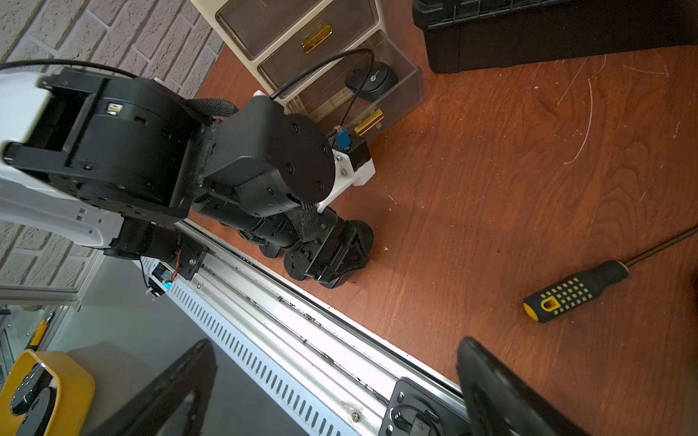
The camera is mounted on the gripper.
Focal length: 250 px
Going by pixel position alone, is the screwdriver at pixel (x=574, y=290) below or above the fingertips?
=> Above.
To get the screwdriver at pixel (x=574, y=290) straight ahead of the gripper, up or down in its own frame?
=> Down.
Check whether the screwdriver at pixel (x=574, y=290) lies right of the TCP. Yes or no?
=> Yes.
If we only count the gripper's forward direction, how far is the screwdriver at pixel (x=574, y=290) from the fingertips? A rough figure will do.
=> 13 cm.
